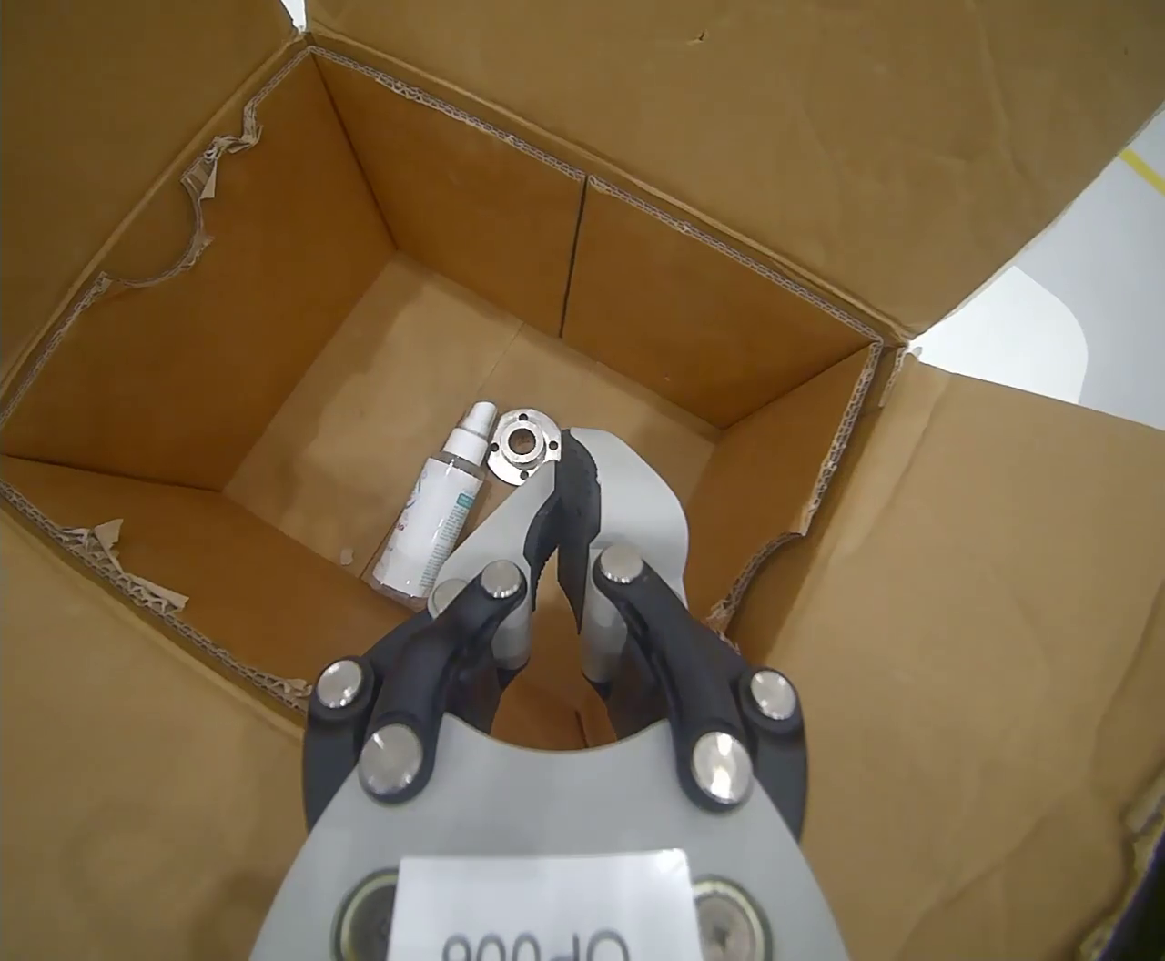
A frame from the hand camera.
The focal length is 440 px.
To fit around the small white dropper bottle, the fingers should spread 0.036 m.
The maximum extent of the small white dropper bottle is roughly 0.135 m.
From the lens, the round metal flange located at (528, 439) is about 0.306 m away.
